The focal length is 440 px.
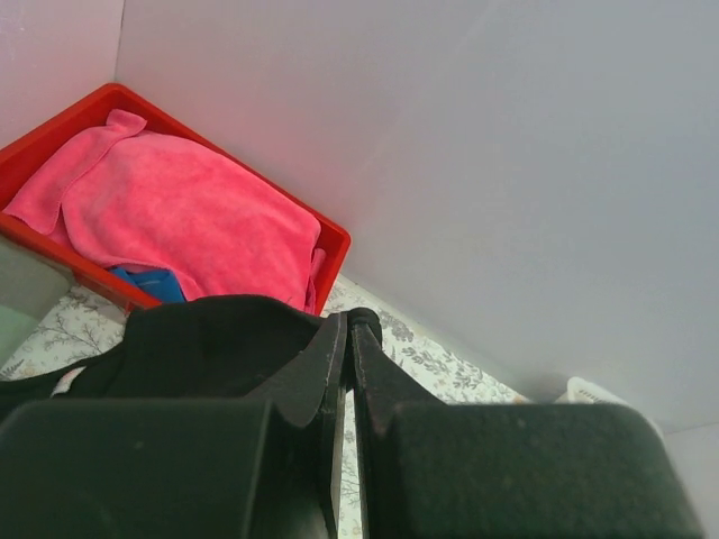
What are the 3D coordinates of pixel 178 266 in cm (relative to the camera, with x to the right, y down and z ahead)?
(-21.8, -0.9, 55.5)

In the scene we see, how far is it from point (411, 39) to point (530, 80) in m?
0.15

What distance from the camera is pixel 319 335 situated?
12.3 cm

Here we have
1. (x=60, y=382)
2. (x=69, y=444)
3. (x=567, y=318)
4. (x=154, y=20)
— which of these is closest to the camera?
(x=69, y=444)

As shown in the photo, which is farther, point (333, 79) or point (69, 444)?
point (333, 79)

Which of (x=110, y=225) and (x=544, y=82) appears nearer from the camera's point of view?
(x=544, y=82)

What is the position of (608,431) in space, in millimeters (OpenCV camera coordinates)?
(19, 12, 32)

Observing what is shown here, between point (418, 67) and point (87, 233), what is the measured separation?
45.7 cm

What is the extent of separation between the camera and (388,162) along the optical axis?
63.2 centimetres

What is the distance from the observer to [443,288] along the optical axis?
2.523 ft

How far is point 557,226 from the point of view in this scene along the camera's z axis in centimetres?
62.9

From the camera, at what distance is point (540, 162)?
571 mm

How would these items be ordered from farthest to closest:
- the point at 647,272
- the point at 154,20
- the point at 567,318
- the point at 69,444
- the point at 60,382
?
the point at 567,318 > the point at 647,272 > the point at 154,20 > the point at 60,382 > the point at 69,444

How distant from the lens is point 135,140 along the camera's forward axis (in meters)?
0.62

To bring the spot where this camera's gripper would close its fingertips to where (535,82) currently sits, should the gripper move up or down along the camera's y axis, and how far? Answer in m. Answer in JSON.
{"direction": "up", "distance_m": 0.241}

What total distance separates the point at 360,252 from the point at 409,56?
1.087ft

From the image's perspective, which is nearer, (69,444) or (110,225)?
(69,444)

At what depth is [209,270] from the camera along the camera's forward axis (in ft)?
1.85

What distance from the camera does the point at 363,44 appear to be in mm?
529

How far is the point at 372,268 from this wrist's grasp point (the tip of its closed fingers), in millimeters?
638

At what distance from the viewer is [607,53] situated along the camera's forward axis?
47.0 centimetres

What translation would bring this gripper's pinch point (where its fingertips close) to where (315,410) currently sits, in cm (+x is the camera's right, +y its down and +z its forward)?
(-0.5, 0.5, -7.6)

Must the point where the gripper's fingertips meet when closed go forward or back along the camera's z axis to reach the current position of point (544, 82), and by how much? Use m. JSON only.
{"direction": "forward", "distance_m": 0.357}

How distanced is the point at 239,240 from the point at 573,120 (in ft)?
1.48

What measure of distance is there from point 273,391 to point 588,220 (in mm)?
636

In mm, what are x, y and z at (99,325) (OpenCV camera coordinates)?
(-312, 64, 542)

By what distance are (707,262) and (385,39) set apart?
53.0 cm
